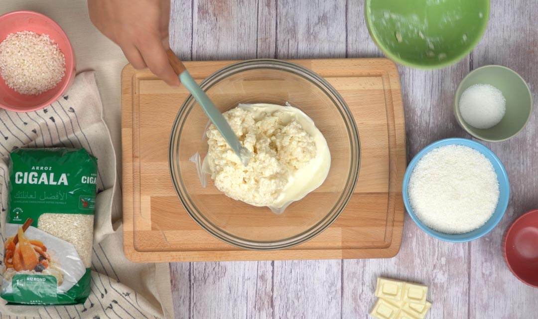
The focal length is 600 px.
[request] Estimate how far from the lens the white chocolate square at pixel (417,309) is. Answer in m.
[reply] 0.754 m
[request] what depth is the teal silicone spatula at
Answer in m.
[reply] 0.610 m
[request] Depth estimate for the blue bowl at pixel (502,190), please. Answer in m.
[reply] 0.720 m
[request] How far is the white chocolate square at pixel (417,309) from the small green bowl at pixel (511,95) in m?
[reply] 0.287 m
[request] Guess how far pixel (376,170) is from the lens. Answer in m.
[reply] 0.731 m
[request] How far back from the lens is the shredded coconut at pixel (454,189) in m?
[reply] 0.722 m
